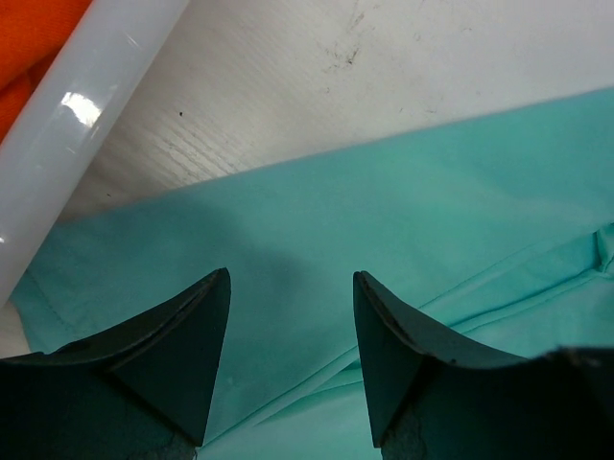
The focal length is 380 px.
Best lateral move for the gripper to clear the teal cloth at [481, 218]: left.
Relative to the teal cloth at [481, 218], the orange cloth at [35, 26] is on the left in the image.
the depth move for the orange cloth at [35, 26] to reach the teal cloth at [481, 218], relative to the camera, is farther
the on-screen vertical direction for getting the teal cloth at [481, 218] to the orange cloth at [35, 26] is up
